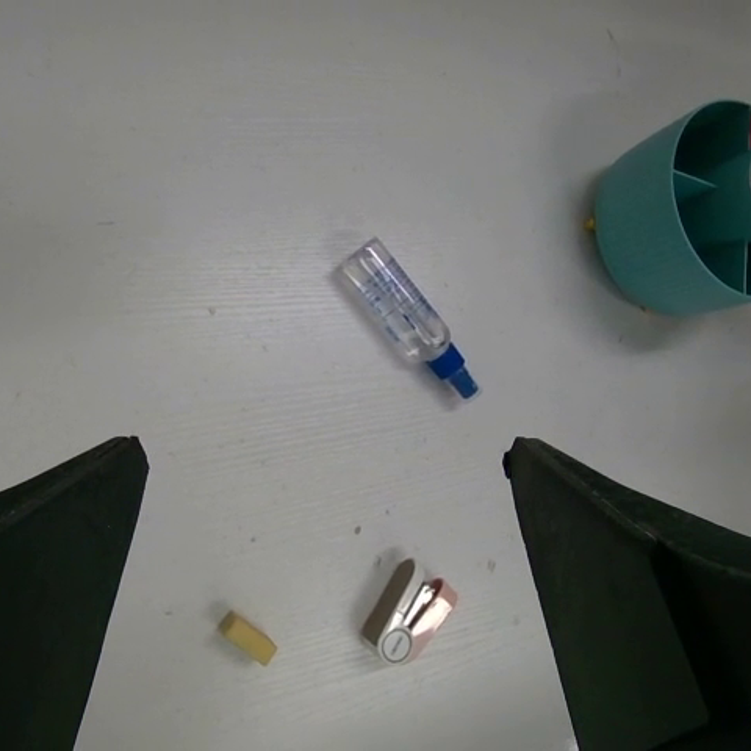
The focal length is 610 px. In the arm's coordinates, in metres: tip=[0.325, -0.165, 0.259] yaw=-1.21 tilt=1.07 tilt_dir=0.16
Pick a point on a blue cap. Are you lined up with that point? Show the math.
Blue cap: at (448, 366)
Going straight down, the gripper lands at: (204, 464)
Offset right in the image: about 0.160 m
Offset up in the image: about 0.066 m
Image right, in the arm's axes = (cos(yaw), sin(yaw)) = (cos(-1.21), sin(-1.21)) = (0.353, -0.936)
Image up, in the arm's axes = (-sin(yaw), cos(yaw)) = (0.936, 0.353)
Move = offset right * image right + offset up * image up = 0.160 * (0.353, -0.936) + 0.066 * (0.936, 0.353) = (0.118, -0.126) m
Goal = tip + move = (0.325, -0.165) + (0.118, -0.126) = (0.443, -0.291) m
Distance to move = sqrt(0.118^2 + (-0.126)^2) = 0.173 m
Lined up (within 0.02 m)? 0.173 >= 0.02, so no
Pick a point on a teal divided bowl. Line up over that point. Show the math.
Teal divided bowl: at (653, 194)
Going straight down, the gripper lands at: (204, 464)
Offset right in the image: about 0.298 m
Offset up in the image: about 0.188 m
Image right, in the arm's axes = (cos(yaw), sin(yaw)) = (cos(-1.21), sin(-1.21)) = (0.353, -0.936)
Image up, in the arm's axes = (-sin(yaw), cos(yaw)) = (0.936, 0.353)
Move = offset right * image right + offset up * image up = 0.298 * (0.353, -0.936) + 0.188 * (0.936, 0.353) = (0.281, -0.213) m
Goal = tip + move = (0.325, -0.165) + (0.281, -0.213) = (0.606, -0.378) m
Distance to move = sqrt(0.281^2 + (-0.213)^2) = 0.353 m
Lined up before the move (within 0.02 m)? 0.353 >= 0.02, so no
